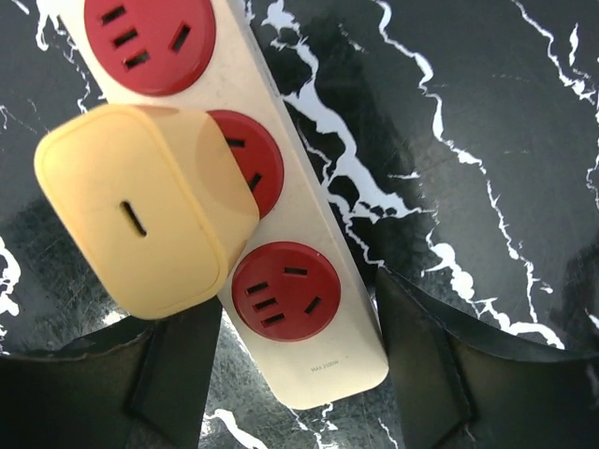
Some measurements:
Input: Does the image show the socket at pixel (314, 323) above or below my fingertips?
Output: In the image, the socket at pixel (314, 323) is below the fingertips.
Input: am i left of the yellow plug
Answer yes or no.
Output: No.
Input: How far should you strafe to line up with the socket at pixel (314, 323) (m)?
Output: That's 0.005 m right.
